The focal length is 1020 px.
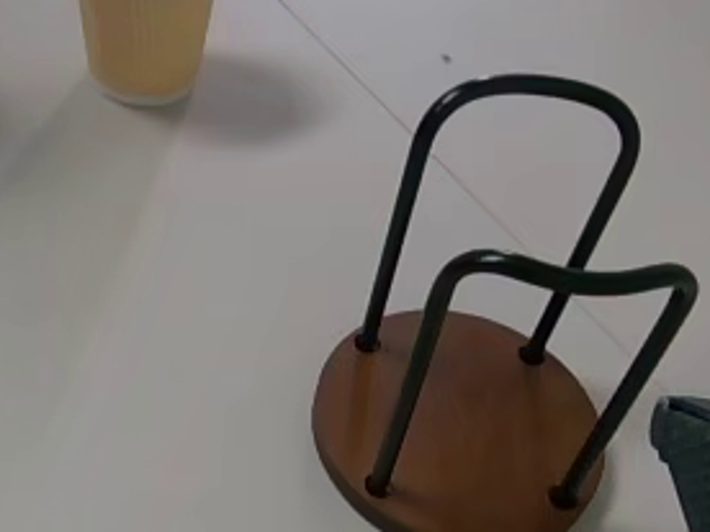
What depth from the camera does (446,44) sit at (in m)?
0.559

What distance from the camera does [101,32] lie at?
44.7 cm

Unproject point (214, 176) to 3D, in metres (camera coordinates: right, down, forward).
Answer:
(-0.062, -0.039, 0.448)

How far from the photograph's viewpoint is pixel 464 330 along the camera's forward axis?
0.398 m

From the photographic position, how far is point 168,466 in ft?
1.103

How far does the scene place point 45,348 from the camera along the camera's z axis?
36.0 cm

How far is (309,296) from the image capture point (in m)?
0.406

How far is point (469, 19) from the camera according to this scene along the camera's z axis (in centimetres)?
58.3

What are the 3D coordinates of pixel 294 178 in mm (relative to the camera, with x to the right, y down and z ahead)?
(-28, -38, 459)

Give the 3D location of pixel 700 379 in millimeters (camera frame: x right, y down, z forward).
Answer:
(131, 45, 414)

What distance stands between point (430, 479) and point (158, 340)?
11.2 centimetres

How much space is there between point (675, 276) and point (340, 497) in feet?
0.428

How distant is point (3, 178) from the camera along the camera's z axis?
0.422 meters

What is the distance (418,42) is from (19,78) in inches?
8.29

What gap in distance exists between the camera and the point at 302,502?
338mm

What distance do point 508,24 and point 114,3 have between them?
0.241 m

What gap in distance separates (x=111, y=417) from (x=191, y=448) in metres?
0.030

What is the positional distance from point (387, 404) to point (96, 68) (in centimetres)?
21.9
